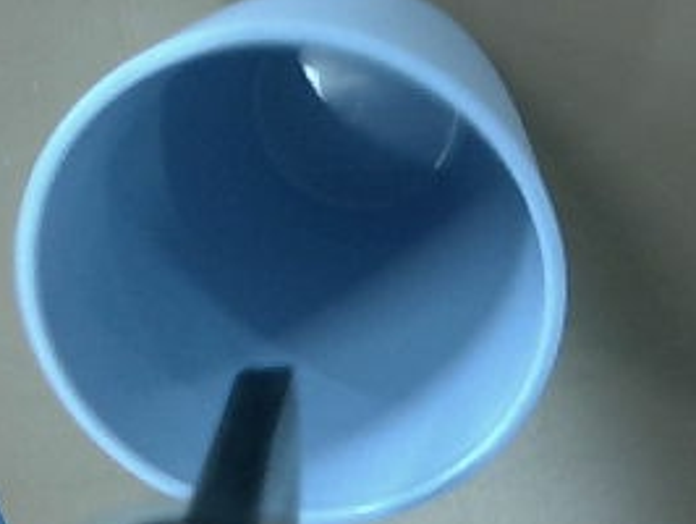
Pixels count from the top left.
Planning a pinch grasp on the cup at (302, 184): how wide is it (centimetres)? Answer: I'd say 7.7 centimetres.
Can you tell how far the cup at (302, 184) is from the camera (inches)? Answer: Around 11.0 inches.
